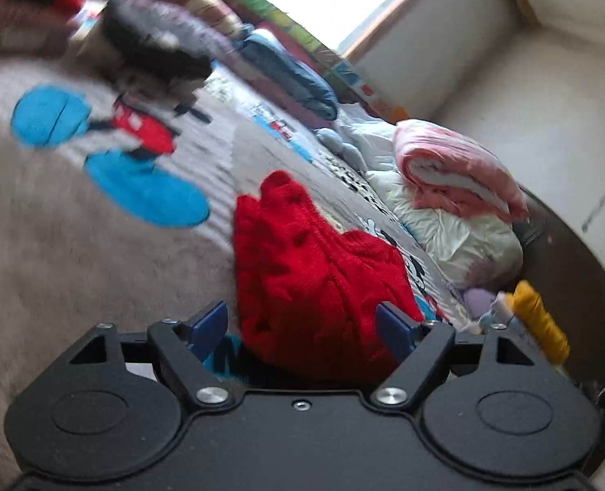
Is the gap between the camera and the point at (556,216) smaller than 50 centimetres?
no
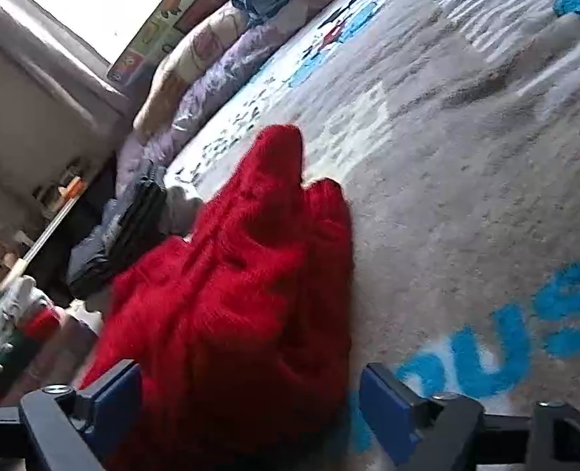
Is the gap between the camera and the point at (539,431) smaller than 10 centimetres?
yes
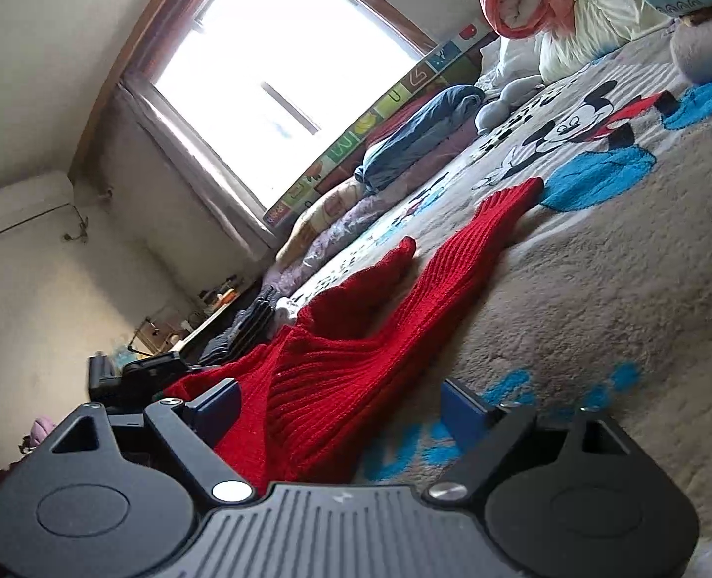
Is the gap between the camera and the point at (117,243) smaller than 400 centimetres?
yes
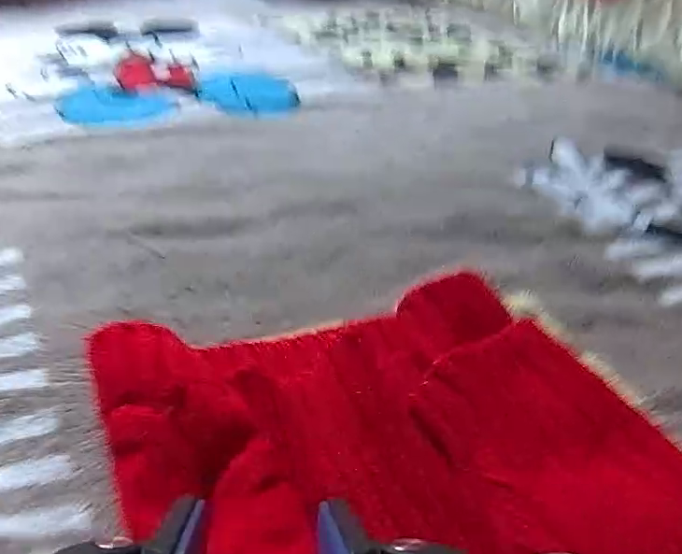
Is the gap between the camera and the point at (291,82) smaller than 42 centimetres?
no
